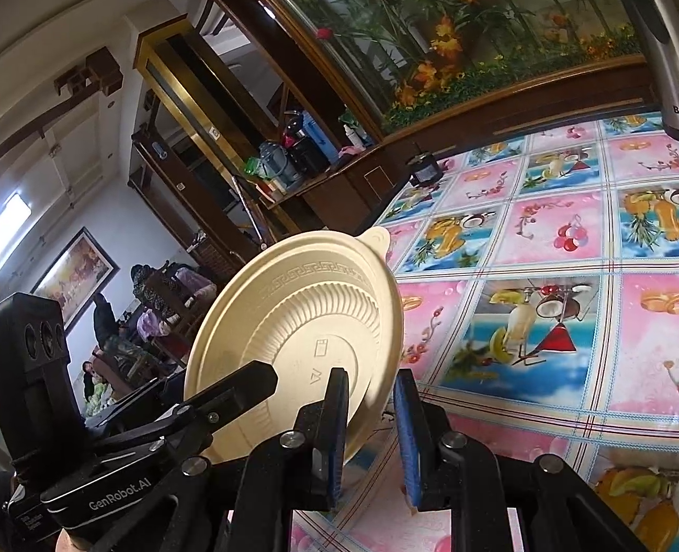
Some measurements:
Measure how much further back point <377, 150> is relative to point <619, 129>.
about 47.5 in
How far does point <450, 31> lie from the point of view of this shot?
about 37.2 in
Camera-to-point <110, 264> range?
about 162.6 in
